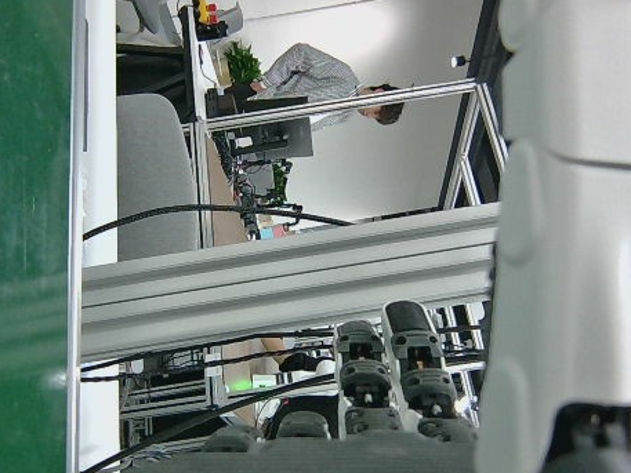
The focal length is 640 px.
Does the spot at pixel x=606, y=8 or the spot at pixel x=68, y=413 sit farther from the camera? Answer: the spot at pixel x=68, y=413
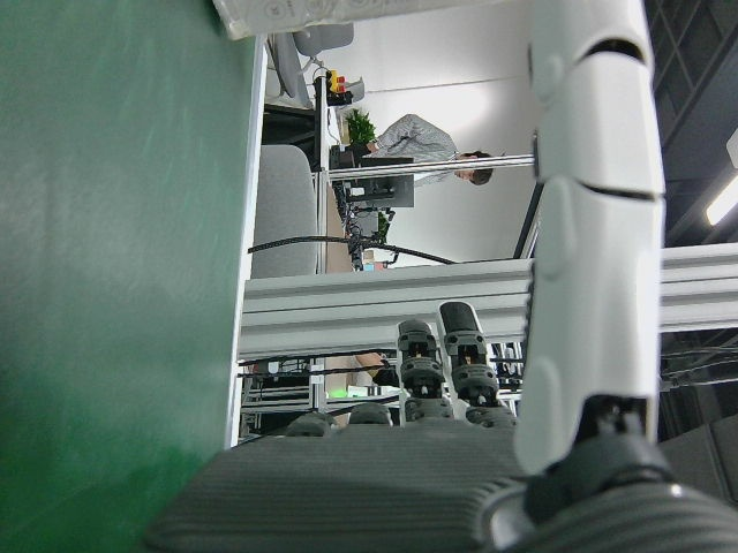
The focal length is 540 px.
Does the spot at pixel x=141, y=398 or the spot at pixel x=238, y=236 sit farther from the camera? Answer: the spot at pixel x=238, y=236
